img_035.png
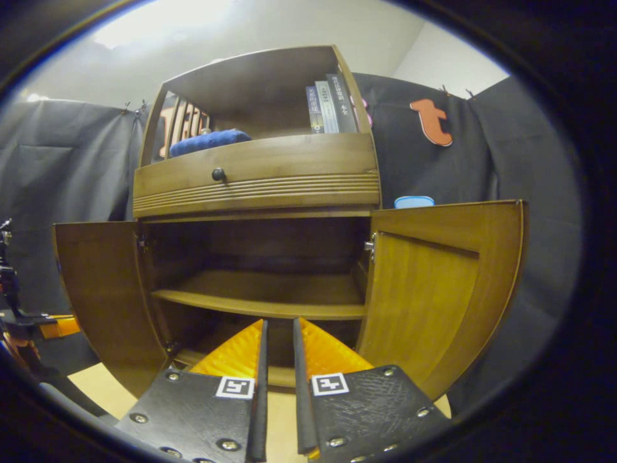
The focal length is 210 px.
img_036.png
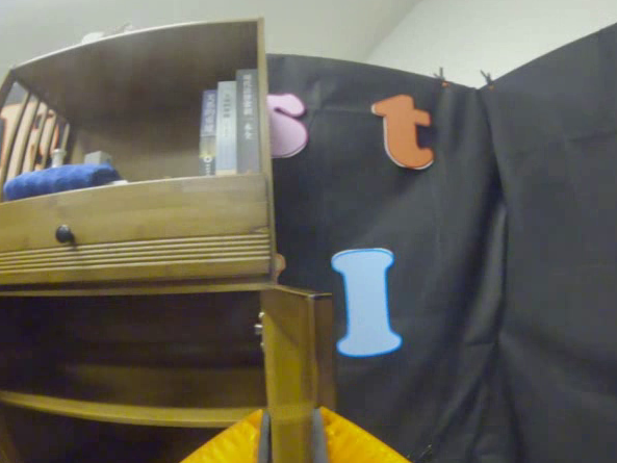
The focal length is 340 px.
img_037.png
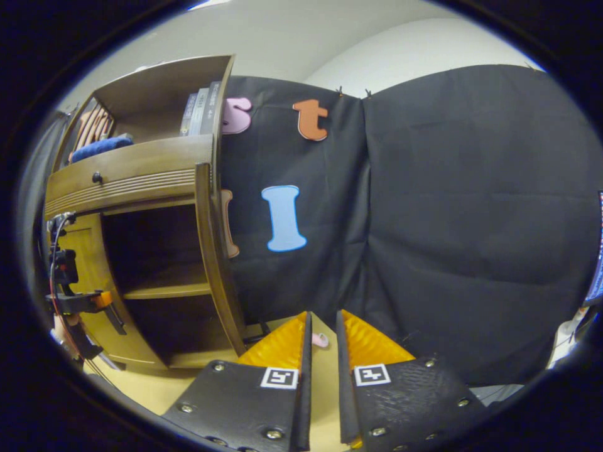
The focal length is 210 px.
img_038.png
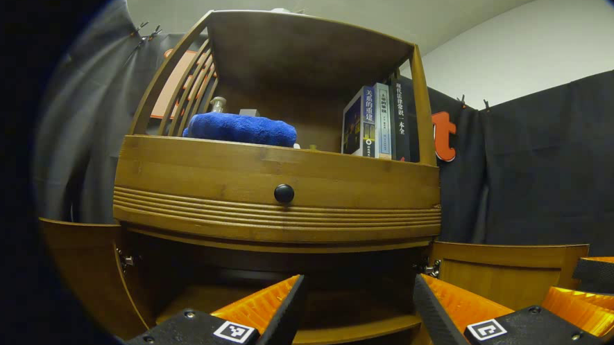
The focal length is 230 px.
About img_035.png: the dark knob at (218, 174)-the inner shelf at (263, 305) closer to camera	The dark knob.
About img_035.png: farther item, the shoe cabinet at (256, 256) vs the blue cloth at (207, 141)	The shoe cabinet.
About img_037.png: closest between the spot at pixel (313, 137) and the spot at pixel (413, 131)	The spot at pixel (413, 131).
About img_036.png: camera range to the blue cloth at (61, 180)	15.0 in.
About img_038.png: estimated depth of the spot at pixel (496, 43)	32.3 in.
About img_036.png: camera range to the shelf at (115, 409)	14.6 in.
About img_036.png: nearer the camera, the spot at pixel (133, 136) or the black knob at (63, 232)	The black knob at (63, 232).
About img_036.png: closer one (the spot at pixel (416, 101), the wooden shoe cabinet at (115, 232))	The wooden shoe cabinet at (115, 232).
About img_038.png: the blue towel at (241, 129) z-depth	12.8 in.
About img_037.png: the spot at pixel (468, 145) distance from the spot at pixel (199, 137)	32.8 in.
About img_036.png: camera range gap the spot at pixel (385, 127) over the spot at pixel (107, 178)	17.4 in.
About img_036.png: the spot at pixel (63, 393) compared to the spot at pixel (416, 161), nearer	The spot at pixel (63, 393).
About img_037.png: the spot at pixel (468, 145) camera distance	18.9 in.
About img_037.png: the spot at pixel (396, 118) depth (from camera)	29.3 in.
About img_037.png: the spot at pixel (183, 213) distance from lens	23.8 in.
